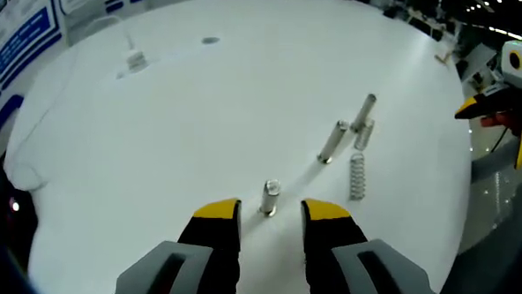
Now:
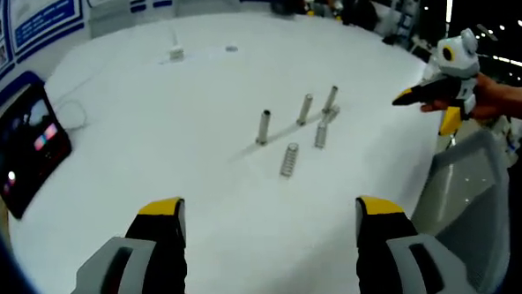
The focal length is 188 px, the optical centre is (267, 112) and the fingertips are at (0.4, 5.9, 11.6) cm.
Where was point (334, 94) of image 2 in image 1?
[369, 107]
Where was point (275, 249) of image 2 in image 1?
out of view
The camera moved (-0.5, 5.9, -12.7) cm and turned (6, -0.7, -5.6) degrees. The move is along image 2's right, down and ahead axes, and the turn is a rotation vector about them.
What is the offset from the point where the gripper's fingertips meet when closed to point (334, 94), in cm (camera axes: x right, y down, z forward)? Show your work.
Same point in image 1: (369, 107)
Lens distortion: noticeable, but triangulation still works here
With the camera's turn undone = (369, 107) rotated by (-6, 0.7, 5.6) degrees = (372, 137)
Parallax in y = 137 - 94 = 43 px
Pixels from centre = 137 - 112 = 25 px
Depth = (focal length · move down - pixels from centre · move ahead) / parallax = (188 · 5.9 - 25 · (-12.7)) / 43 = (1109.2 - (-317.5)) / 43 = 1426.7 / 43 = 33.2 cm
Right of the camera ≈ 12.5 cm
Down from the camera ≈ -3.4 cm
From the fingertips = (right, down, depth) - fingertips = (12.5, -3.4, 33.2) - (0.4, 5.9, 11.6) = (12.1, -9.3, 21.6) cm
Would closing now pinch that exact spot? no
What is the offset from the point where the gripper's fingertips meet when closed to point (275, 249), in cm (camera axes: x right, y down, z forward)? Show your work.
Same point in image 1: out of view, so can't triangulate
Estimated depth ≈ 15.9 cm
Right of the camera ≈ 0.9 cm
Down from the camera ≈ 14.3 cm
From the fingertips = (right, down, depth) - fingertips = (0.9, 14.3, 15.9) - (0.4, 5.9, 11.6) = (0.5, 8.4, 4.3) cm
Would closing now pinch that exact spot? no
